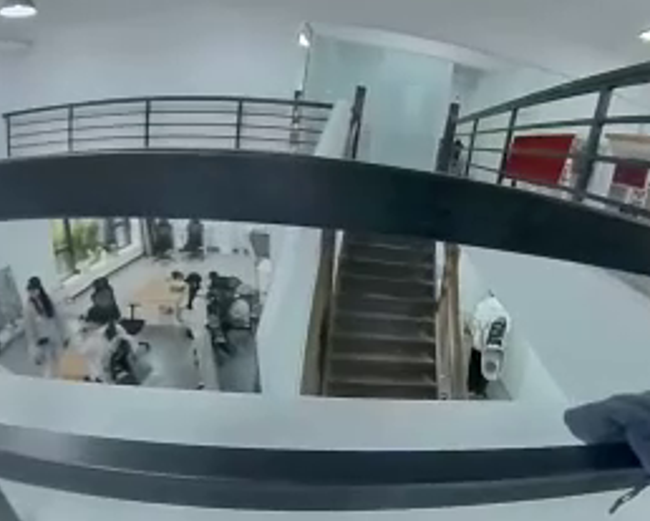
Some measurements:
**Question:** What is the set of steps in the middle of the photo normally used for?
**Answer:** Walking between floors

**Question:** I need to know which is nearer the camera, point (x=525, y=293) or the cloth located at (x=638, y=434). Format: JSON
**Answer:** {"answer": "cloth located at (x=638, y=434)"}

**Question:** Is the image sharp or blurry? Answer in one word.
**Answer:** Blurry

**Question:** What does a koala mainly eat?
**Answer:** Eucalyptus leaves

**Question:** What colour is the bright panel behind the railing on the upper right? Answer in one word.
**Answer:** Red

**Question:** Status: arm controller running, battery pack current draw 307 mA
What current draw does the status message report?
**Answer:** 307 mA

